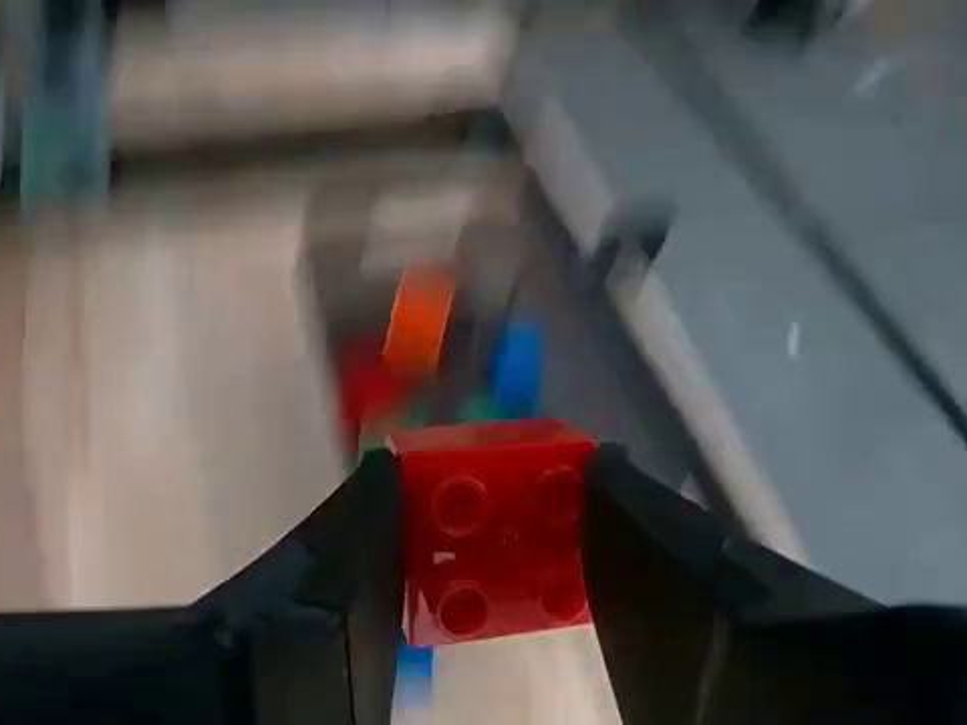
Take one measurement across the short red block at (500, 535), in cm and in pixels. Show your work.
Physical span ≈ 3.2 cm
Endpoints: (494, 423), (506, 634)
Apparent span = √((506 - 494)² + (634 - 423)²) = 211 px
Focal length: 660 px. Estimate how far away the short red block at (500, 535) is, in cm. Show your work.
Distance = focal length · physical span / apparent span = 660 · 3.2 / 211 = 10.0 cm
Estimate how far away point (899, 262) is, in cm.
174.7
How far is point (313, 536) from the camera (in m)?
0.07
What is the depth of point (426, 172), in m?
0.38
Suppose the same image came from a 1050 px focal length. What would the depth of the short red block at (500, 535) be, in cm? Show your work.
Distance = focal length · physical span / apparent span = 1050 · 3.2 / 211 = 15.9 cm
